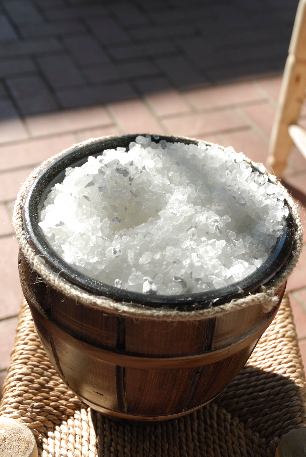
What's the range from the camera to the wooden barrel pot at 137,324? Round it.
Depth: 53 centimeters.
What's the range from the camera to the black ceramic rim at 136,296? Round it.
Depth: 52 centimeters.
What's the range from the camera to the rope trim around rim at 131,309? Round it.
Depth: 51 centimeters.
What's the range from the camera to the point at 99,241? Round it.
Depth: 55 centimeters.
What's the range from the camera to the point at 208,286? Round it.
Depth: 54 centimeters.
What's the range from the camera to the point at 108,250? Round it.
Depth: 54 centimeters.
